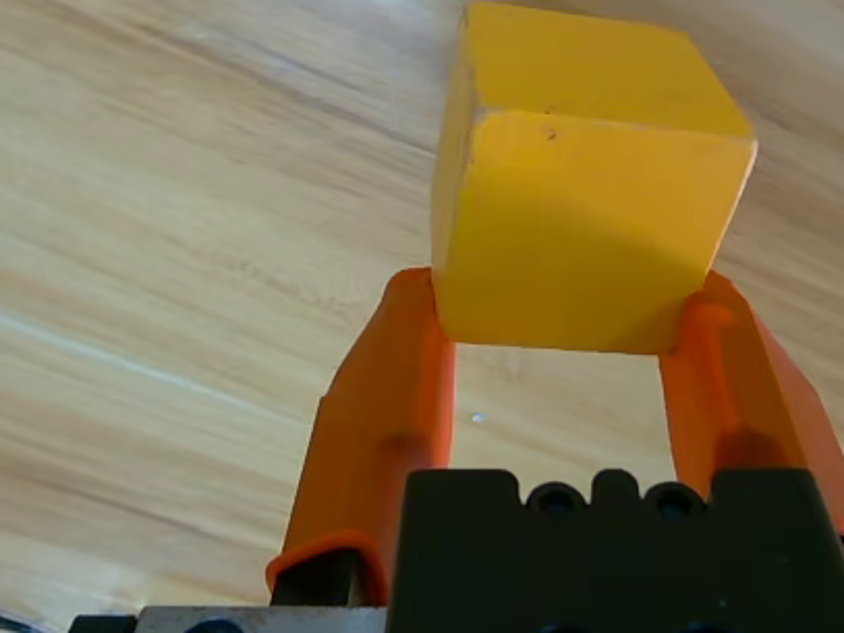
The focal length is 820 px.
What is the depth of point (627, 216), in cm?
11.1
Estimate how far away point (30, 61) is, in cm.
17.9
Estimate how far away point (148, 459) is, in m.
0.24
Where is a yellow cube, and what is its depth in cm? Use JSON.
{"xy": [598, 152], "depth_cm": 10.5}
